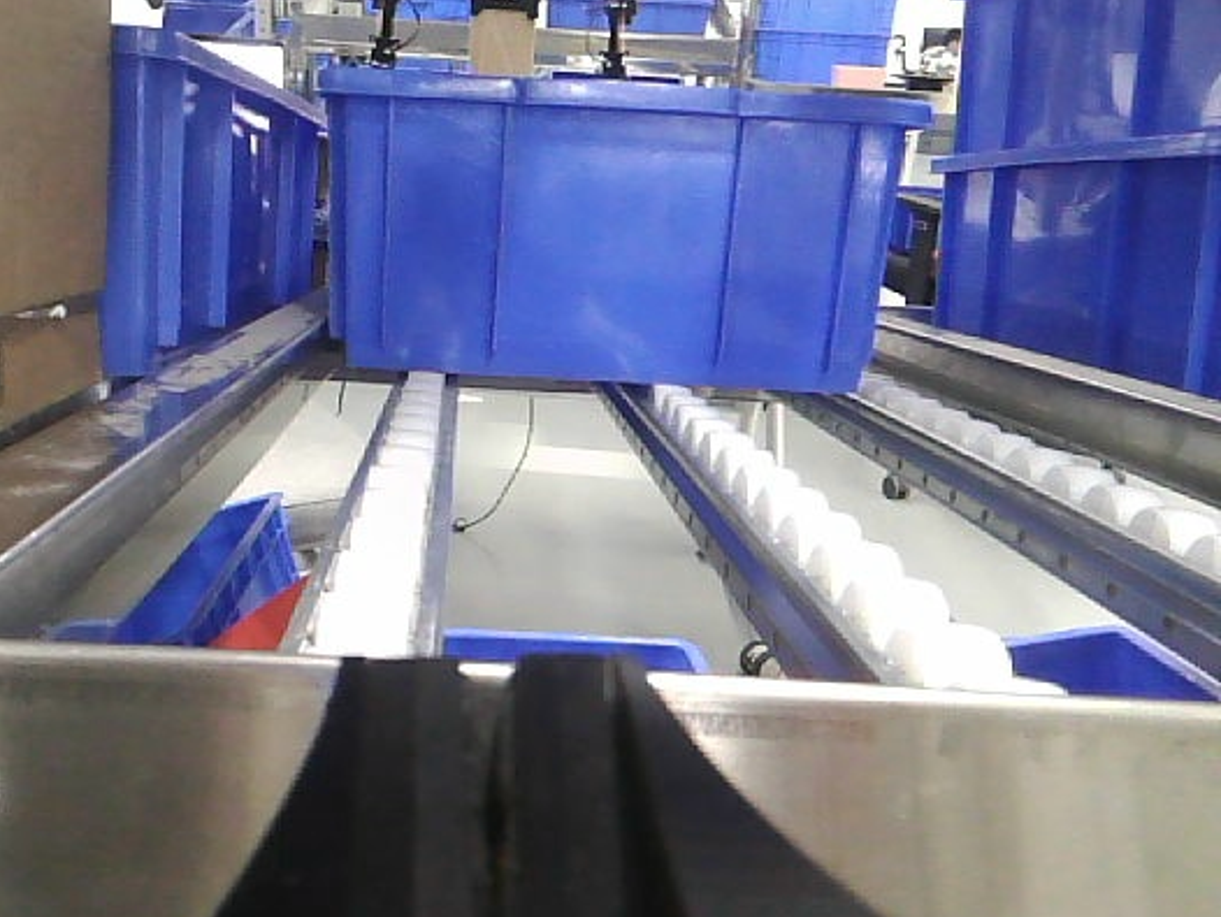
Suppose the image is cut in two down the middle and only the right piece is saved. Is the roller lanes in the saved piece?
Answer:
Yes
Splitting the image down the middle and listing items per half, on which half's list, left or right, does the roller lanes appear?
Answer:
Right
